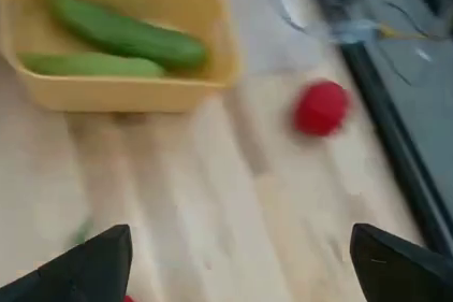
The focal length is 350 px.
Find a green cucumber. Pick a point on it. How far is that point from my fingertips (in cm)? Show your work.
Where the fingertips would meet: pixel (245, 240), depth ≈ 10.9 cm
Green cucumber: pixel (125, 36), depth ≈ 34.5 cm
Ahead = object depth − fingertip depth = 34.5 − 10.9 = 23.6 cm
Right of the fingertips ≈ -9.7 cm
Down from the fingertips ≈ -16.4 cm
Total distance = √(ahead² + right² + down²) = √(23.6² + (-9.7)² + (-16.4)²) = 30.3 cm
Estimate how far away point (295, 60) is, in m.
0.479
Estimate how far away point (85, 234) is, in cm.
31.0
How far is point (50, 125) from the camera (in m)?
0.329
